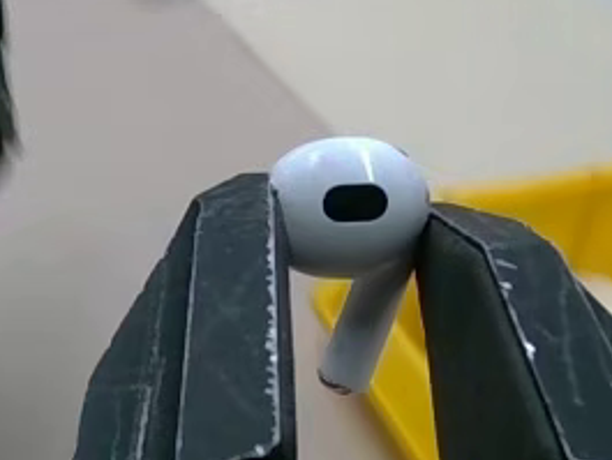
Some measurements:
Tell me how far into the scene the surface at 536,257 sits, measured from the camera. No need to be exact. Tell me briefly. The camera is separated from the surface at 536,257 by 8 cm.
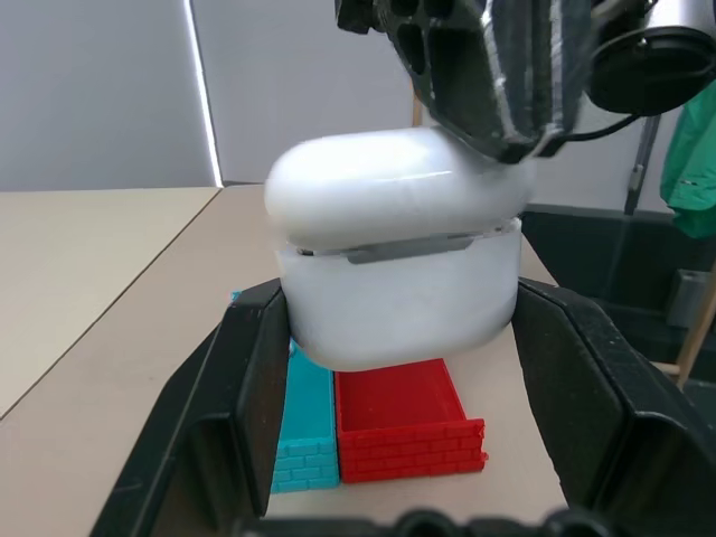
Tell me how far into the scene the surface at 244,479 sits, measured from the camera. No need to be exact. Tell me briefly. The camera is separated from the surface at 244,479 by 6 cm.
